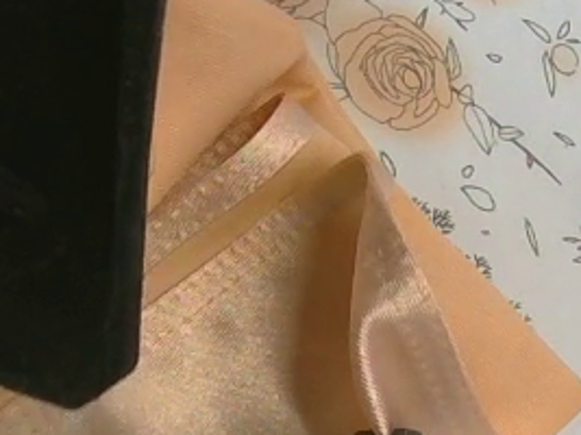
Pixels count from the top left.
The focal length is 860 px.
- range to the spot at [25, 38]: 86 mm.
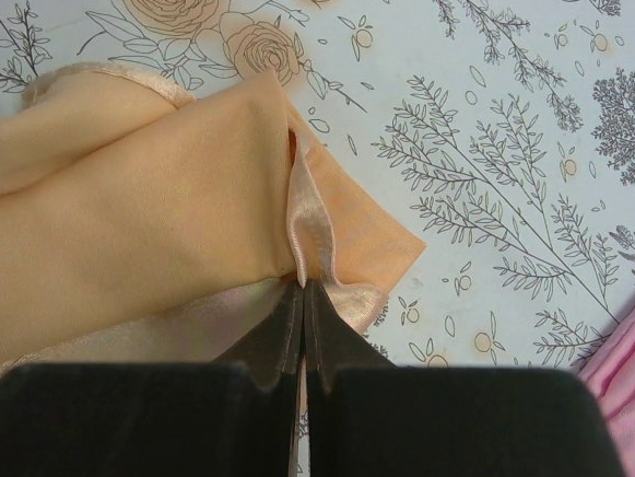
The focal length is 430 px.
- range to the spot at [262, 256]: 144 mm.
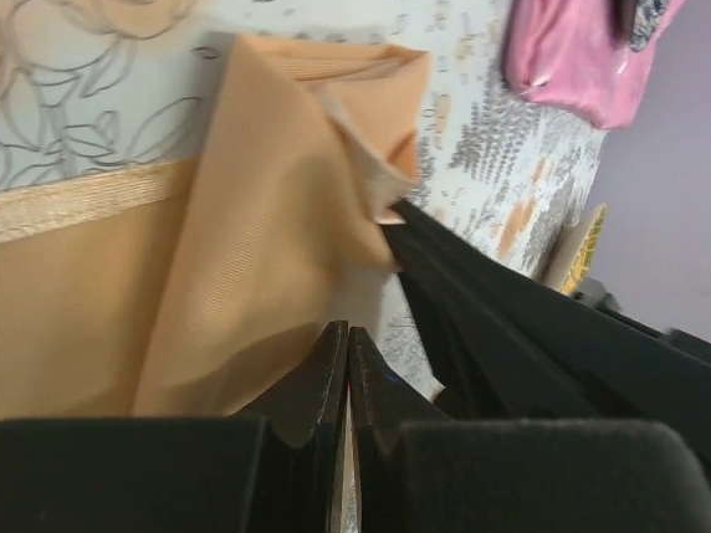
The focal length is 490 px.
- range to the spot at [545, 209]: 460 mm.
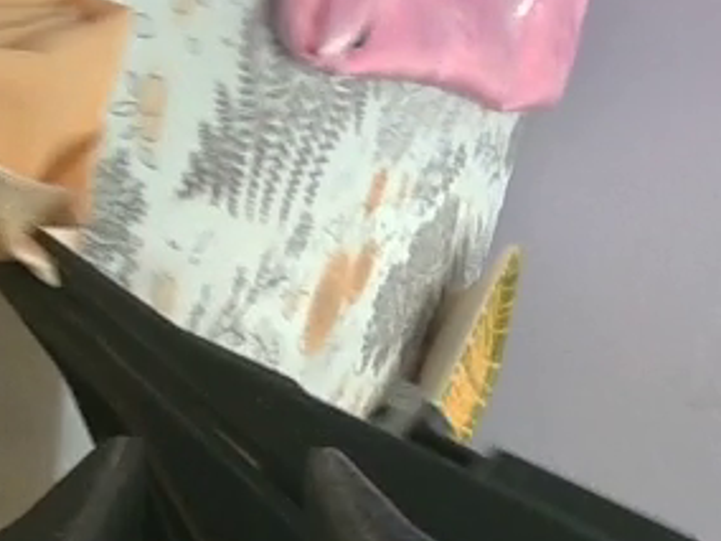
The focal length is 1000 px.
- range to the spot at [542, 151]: 779 mm.
